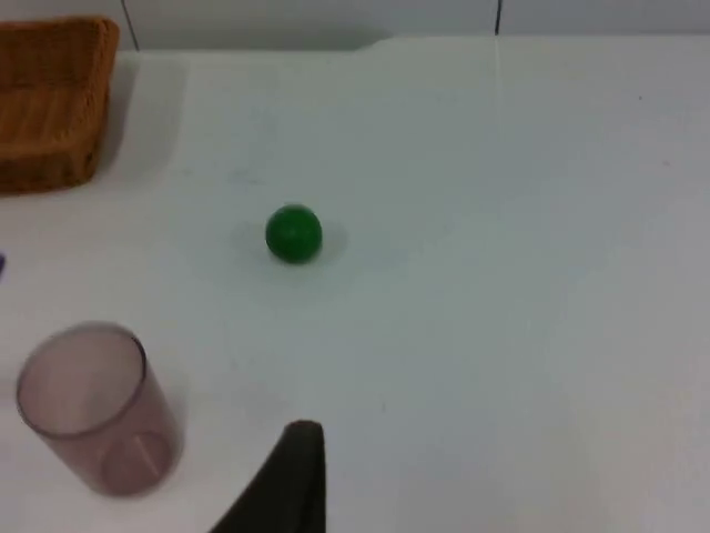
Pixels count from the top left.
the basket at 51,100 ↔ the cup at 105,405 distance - 0.400 meters.
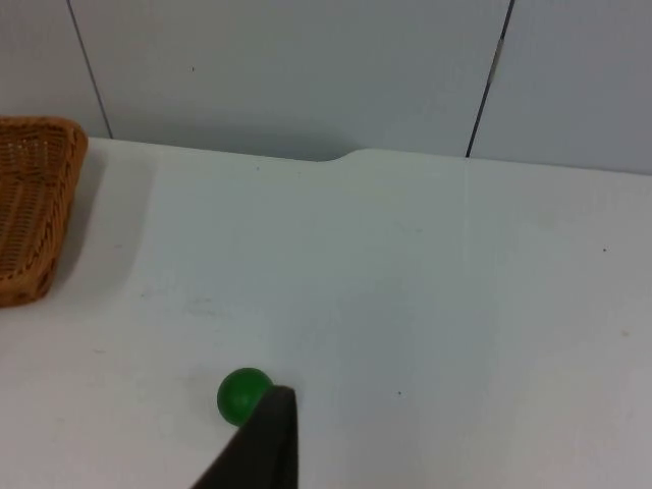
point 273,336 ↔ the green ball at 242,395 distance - 0.084 meters.
